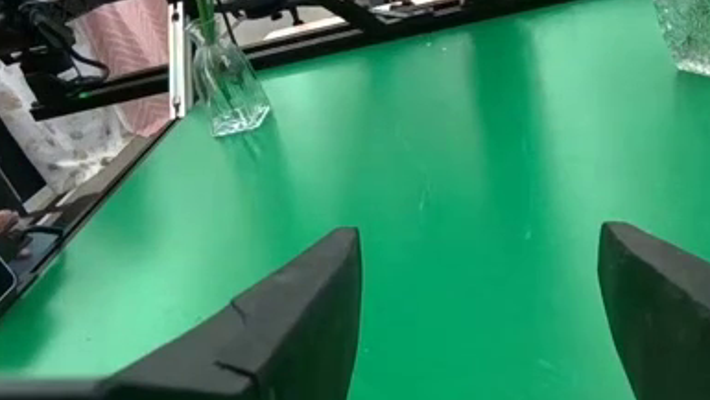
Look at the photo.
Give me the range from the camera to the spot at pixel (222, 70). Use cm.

The depth is 59.8 centimetres.

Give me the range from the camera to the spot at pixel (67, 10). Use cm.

The depth is 79.1 centimetres.

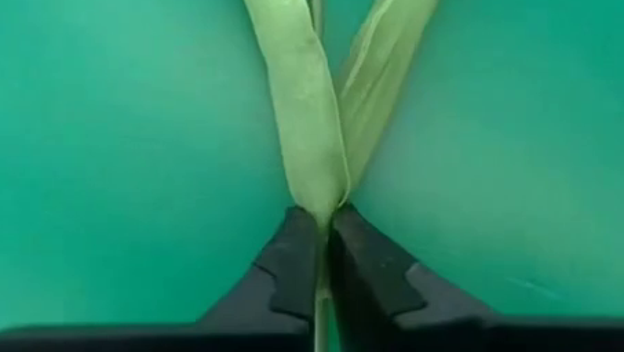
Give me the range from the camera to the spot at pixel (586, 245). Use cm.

The depth is 10.9 centimetres.

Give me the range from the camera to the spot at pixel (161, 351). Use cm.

The depth is 3.4 centimetres.

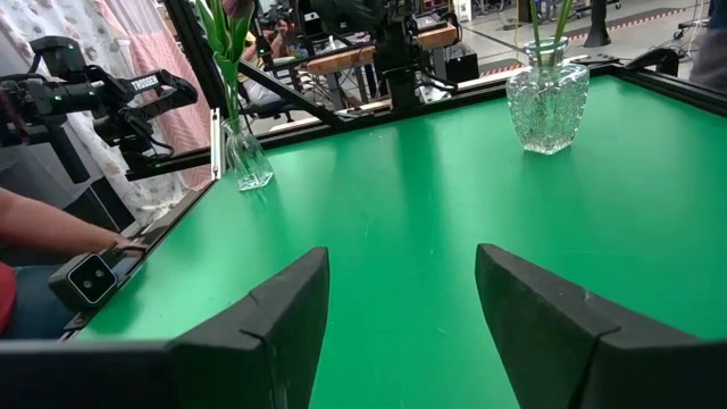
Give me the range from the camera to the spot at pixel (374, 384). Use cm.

The depth is 24.0 centimetres.

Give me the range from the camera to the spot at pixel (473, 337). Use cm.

The depth is 25.2 centimetres.

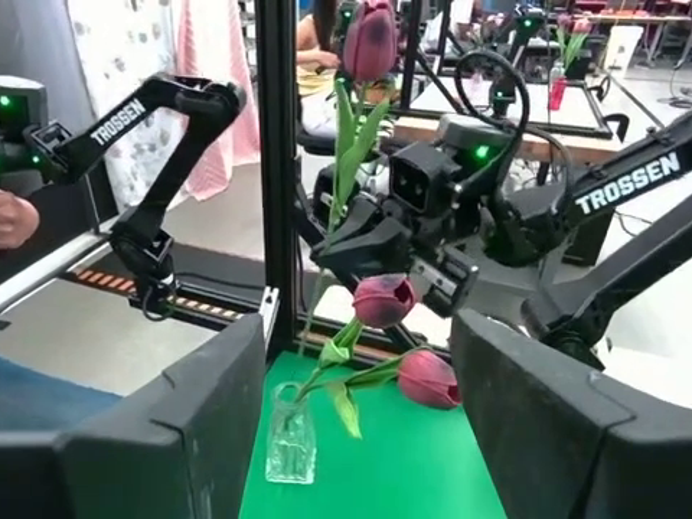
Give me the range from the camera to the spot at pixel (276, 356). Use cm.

The depth is 68.3 centimetres.

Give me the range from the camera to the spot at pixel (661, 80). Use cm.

The depth is 546.8 centimetres.

